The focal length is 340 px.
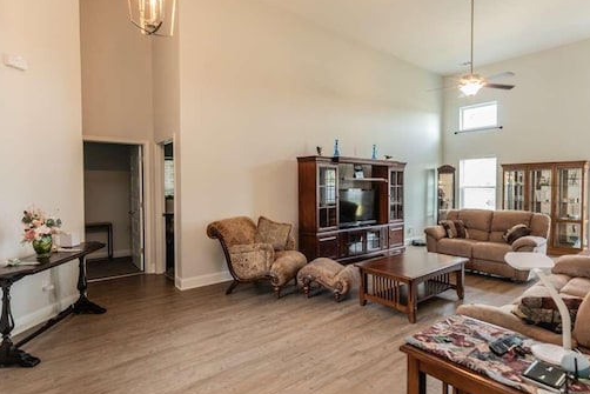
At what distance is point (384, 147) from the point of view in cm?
713

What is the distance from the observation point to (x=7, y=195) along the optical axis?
132 inches

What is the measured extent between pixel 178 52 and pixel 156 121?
1296 millimetres

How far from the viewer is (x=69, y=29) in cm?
400

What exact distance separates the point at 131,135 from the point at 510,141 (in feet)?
24.9

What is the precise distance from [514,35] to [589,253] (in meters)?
4.23

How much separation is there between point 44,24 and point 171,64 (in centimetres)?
145

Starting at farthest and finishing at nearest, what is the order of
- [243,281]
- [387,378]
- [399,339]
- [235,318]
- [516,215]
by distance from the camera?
[516,215] > [243,281] > [235,318] > [399,339] > [387,378]

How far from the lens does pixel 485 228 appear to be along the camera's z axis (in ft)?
18.4

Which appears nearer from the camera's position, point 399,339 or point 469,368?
point 469,368

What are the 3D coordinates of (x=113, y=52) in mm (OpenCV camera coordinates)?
(-2756, -2211, 5282)

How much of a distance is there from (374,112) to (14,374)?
6.41 m

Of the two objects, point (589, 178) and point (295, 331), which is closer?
point (295, 331)

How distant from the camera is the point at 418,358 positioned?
5.13 ft

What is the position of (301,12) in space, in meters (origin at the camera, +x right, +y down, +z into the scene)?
(0.12, -3.03, 5.47)

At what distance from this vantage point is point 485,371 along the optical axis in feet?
4.47

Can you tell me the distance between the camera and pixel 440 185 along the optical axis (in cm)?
832

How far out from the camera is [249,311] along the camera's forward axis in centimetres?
386

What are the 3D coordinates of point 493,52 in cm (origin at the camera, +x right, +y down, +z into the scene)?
(418, -305, 680)

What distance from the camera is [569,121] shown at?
639cm

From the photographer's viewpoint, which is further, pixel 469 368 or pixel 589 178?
pixel 589 178

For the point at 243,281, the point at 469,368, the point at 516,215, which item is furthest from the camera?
the point at 516,215

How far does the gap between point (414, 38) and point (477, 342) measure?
611 centimetres
